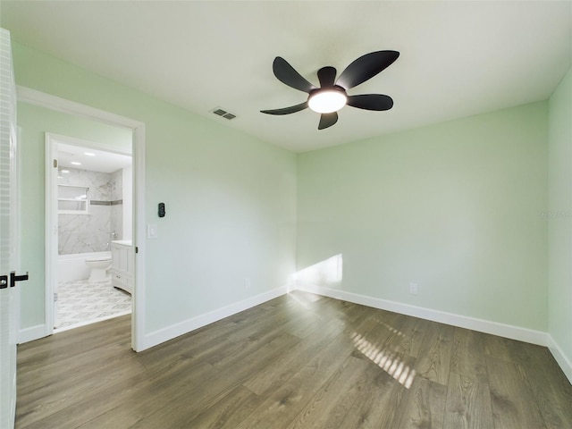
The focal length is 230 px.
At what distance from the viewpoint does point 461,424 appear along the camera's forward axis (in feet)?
4.71

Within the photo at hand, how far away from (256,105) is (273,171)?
138 centimetres

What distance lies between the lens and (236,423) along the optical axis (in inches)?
56.3

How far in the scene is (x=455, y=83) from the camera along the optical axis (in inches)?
79.5

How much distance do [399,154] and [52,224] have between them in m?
4.27

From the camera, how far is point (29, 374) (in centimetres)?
186

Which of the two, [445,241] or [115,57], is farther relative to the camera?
[445,241]

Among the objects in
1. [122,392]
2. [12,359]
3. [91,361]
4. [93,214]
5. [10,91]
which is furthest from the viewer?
[93,214]

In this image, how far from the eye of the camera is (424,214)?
295cm

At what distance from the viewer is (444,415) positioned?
150 centimetres

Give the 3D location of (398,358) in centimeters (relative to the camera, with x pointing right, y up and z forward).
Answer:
(102, -131, 210)

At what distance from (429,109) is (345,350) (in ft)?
8.66

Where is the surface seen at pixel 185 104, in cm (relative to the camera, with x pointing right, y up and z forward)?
(-106, 117, 245)

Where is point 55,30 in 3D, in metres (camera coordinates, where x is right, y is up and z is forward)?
(-1.50, 1.20, 1.51)

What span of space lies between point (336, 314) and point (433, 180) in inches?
82.8

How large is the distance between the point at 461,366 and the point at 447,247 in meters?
1.29

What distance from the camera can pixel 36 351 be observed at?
2178 millimetres

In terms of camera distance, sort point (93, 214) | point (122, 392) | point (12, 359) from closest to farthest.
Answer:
point (12, 359), point (122, 392), point (93, 214)

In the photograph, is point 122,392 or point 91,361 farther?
point 91,361

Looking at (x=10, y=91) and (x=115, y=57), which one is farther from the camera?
(x=115, y=57)

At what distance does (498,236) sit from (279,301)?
2.83 metres

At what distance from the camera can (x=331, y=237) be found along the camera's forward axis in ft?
12.3

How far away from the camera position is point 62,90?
5.92 feet
